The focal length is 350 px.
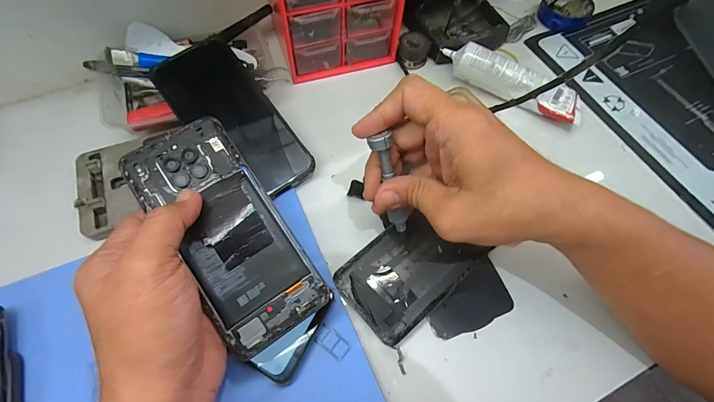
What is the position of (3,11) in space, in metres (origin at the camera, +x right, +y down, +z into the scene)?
(-0.312, -0.167, 0.308)

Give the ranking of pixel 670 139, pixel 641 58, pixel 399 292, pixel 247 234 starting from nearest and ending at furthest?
pixel 247 234
pixel 399 292
pixel 670 139
pixel 641 58

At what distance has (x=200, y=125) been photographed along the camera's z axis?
0.252 metres

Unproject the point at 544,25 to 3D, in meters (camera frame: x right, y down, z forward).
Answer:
(0.243, -0.228, 0.453)

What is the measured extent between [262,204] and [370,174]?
8.1 cm

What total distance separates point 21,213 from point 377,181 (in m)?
0.350

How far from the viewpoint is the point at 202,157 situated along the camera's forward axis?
0.247 meters

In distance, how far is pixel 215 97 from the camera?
0.325 meters

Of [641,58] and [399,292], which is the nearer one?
[399,292]

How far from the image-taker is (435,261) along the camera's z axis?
294mm

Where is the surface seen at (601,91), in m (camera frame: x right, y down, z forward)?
(0.280, -0.126, 0.399)

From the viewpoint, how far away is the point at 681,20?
453 mm

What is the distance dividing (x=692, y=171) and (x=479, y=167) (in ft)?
1.023

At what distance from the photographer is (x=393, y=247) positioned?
0.983ft

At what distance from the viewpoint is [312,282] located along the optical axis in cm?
24.4

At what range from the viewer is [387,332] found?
0.270 meters

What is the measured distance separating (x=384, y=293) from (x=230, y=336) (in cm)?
12.0

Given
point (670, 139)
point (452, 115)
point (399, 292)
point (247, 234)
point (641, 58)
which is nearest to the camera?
point (452, 115)

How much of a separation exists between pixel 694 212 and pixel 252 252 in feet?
1.339

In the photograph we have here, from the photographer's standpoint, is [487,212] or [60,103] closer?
[487,212]

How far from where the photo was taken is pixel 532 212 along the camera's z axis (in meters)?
0.201

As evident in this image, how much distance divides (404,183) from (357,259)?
8.8 cm

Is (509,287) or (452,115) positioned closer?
(452,115)
